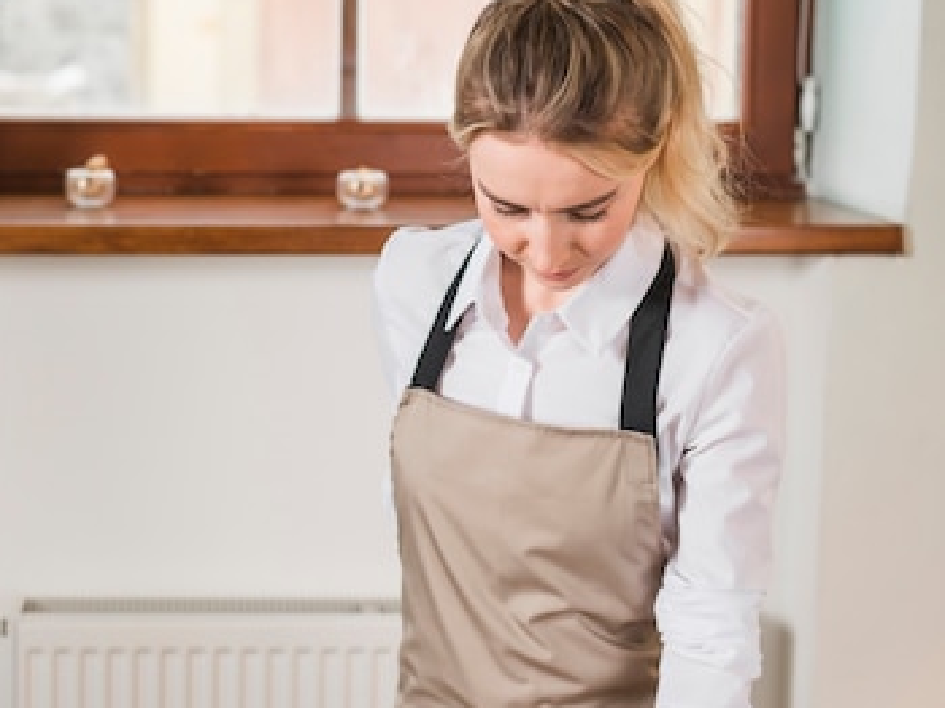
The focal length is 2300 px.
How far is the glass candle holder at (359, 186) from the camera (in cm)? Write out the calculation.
Endpoints: (335, 189), (389, 189)
True size ≈ 7.5 cm
Apparent size = 389 − 335 = 54 px
Distance from the camera = focal length × true size / apparent size = 2300 × 7.5 / 54 = 319.4 cm
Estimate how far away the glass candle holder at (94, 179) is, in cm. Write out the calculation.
Endpoints: (96, 154), (96, 211)
True size ≈ 8.0 cm
Apparent size = 211 − 154 = 57 px
Distance from the camera = focal length × true size / apparent size = 2300 × 8.0 / 57 = 322.8 cm
